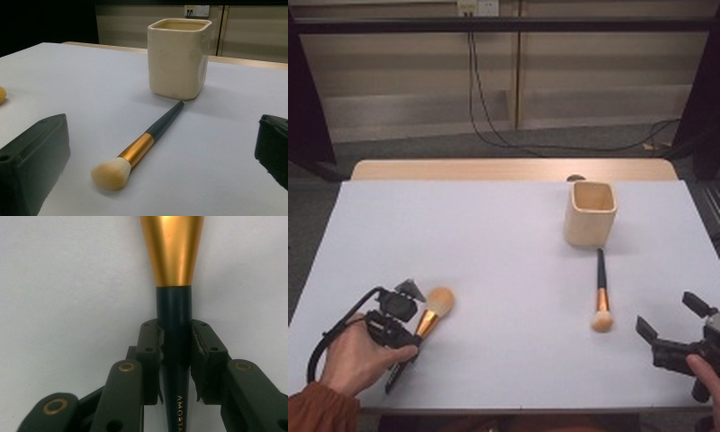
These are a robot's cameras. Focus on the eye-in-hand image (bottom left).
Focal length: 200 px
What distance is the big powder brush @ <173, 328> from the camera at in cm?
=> It's 8.4 centimetres away.
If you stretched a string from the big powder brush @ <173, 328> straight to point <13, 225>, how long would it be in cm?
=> Roughly 9.1 centimetres in a straight line.
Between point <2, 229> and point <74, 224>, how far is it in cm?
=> Straight line: 3.4 centimetres.
